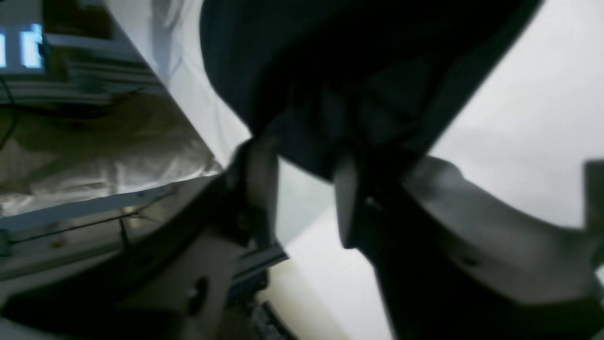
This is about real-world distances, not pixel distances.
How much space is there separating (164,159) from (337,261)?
742mm

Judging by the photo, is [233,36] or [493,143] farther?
[233,36]

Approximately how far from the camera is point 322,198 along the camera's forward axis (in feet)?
0.67

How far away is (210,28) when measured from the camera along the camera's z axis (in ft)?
0.83

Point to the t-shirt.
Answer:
[330, 56]

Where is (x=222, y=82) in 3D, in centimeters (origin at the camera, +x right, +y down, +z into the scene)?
(-7.9, -8.6, 25.4)

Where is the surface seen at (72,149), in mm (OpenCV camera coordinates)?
(-625, -56, 696)

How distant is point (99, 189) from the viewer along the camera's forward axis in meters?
0.72

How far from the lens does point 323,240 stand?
21.0cm

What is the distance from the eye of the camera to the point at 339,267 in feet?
0.67

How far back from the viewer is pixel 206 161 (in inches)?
33.54

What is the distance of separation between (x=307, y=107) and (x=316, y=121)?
1.3cm

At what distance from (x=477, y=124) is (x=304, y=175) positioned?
12.5cm

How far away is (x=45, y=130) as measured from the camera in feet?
2.23

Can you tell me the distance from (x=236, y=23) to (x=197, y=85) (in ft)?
0.35

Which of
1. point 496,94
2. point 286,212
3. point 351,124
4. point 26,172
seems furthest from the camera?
point 26,172

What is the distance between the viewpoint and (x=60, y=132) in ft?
2.28

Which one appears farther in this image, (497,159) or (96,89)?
(96,89)
